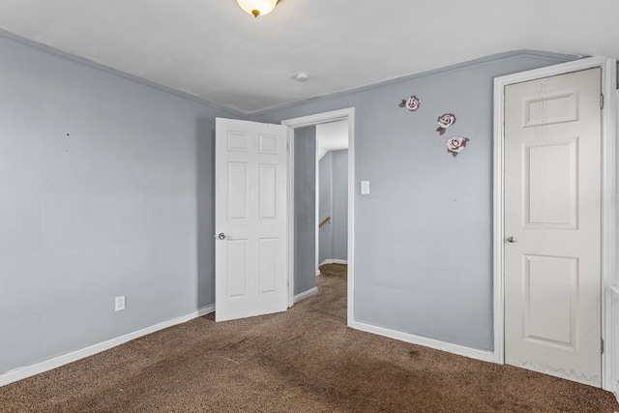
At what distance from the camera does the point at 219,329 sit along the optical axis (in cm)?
308

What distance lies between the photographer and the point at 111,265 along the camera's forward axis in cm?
270

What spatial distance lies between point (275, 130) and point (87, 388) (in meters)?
2.70

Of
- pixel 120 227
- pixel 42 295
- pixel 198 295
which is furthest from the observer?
pixel 198 295

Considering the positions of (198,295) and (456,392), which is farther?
(198,295)

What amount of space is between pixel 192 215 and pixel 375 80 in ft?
7.26

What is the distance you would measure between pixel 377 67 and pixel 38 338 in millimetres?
3195

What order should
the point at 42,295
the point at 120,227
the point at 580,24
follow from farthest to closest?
1. the point at 120,227
2. the point at 42,295
3. the point at 580,24

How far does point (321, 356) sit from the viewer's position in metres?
2.54

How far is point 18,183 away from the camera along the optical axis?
86.3 inches

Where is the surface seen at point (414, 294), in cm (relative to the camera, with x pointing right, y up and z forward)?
(90, -75, 280)

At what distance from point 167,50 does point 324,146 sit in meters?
4.09

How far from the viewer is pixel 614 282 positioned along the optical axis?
2.04 m

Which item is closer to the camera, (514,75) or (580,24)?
(580,24)

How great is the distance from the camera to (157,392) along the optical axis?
2.06 m

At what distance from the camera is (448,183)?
2.65 metres

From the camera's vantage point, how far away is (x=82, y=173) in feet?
8.28

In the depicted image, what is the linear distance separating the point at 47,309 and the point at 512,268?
3.33 metres

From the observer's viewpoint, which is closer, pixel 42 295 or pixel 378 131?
pixel 42 295

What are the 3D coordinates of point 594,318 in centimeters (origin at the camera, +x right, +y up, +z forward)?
(183, -72, 211)

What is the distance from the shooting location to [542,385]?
212cm

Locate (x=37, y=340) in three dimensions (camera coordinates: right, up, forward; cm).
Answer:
(-188, -93, 227)

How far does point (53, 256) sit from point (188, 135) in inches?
62.2
